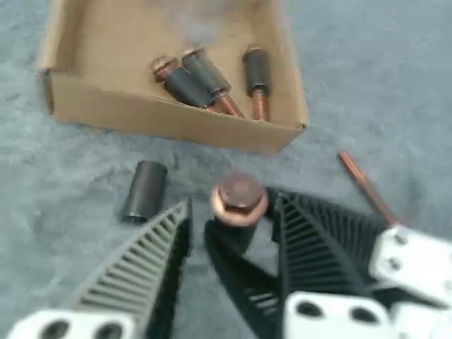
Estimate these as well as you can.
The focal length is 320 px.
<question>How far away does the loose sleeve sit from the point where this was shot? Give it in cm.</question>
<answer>roughly 15 centimetres</answer>
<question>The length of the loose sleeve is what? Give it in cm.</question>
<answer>roughly 3 centimetres</answer>
